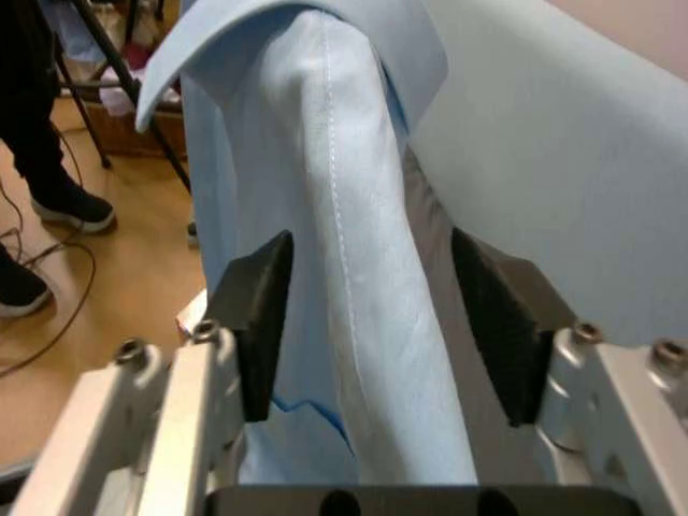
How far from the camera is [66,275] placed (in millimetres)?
1207

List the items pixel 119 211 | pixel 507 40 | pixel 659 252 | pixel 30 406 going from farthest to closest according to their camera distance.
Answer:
1. pixel 119 211
2. pixel 30 406
3. pixel 507 40
4. pixel 659 252

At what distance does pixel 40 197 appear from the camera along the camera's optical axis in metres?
1.241

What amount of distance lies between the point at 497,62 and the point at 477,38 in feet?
0.259

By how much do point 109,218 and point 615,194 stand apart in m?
1.537

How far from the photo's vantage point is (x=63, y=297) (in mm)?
1161

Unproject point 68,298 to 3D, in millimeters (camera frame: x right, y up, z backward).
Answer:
(-912, -96, -1163)

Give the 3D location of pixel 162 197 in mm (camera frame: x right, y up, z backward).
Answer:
(-732, 193, -1436)

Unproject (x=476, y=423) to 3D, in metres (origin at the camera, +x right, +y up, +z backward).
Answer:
(0.222, -0.200, -0.573)

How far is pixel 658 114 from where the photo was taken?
49.1 centimetres

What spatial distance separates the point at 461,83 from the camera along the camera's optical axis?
2.725ft

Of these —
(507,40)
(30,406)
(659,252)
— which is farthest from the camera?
(30,406)

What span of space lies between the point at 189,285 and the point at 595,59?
1.178 metres

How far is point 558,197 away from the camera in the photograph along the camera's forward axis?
62.5 cm

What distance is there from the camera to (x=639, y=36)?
1.950ft

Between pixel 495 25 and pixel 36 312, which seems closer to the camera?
pixel 495 25

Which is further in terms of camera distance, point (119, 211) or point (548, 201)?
point (119, 211)

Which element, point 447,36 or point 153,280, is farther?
point 153,280

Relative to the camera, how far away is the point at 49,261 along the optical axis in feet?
4.042

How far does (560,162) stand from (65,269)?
4.900 feet

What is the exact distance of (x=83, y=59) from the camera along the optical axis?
5.348ft

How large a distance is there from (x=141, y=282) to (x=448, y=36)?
112.1 cm

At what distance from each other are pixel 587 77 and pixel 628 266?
0.236 meters
